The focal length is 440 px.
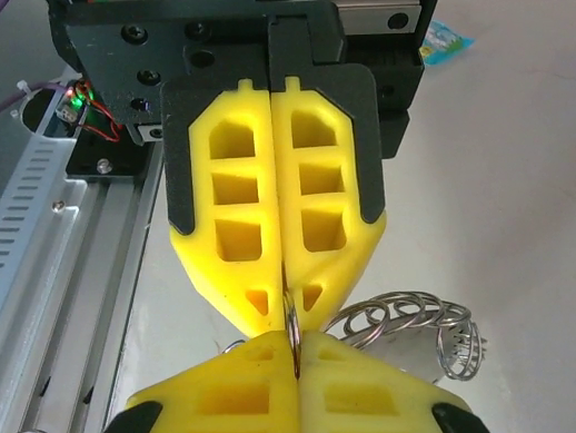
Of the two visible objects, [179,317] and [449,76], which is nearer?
[179,317]

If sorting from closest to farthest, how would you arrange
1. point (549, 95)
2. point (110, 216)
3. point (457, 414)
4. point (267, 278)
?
point (457, 414), point (267, 278), point (110, 216), point (549, 95)

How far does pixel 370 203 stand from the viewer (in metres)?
0.104

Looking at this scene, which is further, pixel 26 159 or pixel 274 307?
pixel 26 159

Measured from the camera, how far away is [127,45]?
11.5 cm

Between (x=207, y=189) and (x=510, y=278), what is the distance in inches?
12.43

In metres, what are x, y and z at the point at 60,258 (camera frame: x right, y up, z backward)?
(-0.177, -0.033, -0.341)

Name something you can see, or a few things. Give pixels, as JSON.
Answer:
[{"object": "keyring", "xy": [291, 323]}]

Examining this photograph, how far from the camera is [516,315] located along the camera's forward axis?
1.069 feet

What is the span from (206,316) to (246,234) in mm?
231

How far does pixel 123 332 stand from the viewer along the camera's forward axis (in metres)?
0.311

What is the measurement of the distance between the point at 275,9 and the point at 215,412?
0.320ft

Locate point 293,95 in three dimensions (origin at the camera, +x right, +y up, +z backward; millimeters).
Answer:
(1, 30, -107)

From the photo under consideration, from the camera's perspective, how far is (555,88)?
19.17 inches

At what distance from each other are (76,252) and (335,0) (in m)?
0.298

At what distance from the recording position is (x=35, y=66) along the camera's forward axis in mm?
479

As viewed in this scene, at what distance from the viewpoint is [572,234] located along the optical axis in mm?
370

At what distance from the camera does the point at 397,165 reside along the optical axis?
41.1 cm
